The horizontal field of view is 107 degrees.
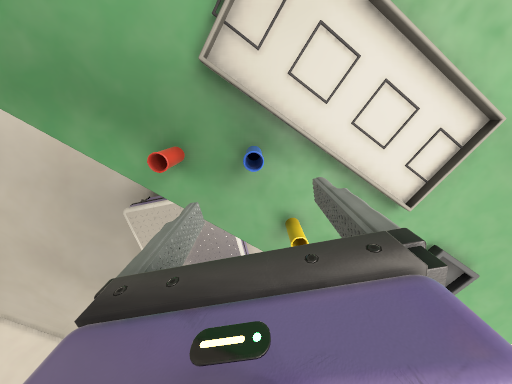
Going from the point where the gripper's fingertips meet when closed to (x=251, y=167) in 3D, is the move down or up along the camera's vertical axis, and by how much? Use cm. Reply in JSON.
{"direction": "up", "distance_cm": 3.8}

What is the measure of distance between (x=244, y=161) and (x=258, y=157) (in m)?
0.055

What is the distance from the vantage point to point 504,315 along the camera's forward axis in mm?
378

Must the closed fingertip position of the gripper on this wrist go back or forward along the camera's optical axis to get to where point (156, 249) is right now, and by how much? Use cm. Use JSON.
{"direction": "back", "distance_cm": 7.0}

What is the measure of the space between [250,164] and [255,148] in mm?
20

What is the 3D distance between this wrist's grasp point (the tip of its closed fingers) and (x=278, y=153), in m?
0.105

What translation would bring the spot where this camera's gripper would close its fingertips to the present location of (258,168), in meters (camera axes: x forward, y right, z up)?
(0.031, 0.002, 0.036)

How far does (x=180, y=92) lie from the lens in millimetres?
237

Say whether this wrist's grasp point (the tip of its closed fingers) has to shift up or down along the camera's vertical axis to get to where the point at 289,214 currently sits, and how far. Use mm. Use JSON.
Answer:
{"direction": "down", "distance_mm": 26}

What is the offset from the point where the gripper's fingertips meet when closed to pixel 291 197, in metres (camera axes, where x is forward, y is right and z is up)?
(0.101, 0.053, 0.001)

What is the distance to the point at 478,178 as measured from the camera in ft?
0.913

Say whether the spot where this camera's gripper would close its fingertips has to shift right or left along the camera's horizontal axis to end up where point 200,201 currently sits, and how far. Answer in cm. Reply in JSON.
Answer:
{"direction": "left", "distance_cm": 8.4}

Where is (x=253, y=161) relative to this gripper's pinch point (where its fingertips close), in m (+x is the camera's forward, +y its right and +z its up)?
(0.074, -0.004, 0.051)

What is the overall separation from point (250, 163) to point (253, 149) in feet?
0.075

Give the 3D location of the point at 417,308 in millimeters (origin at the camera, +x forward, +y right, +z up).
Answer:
(43, 36, -26)

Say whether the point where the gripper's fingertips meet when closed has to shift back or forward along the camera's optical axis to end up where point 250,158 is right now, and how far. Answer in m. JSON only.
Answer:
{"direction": "forward", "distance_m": 0.078}

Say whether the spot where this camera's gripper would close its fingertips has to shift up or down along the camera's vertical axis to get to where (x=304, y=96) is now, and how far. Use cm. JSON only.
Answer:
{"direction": "up", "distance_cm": 12.6}

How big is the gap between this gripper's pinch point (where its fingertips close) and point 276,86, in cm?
14.4

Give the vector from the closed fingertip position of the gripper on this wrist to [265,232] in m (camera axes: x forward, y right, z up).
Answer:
(0.123, 0.015, -0.056)

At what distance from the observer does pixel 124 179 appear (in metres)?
1.043
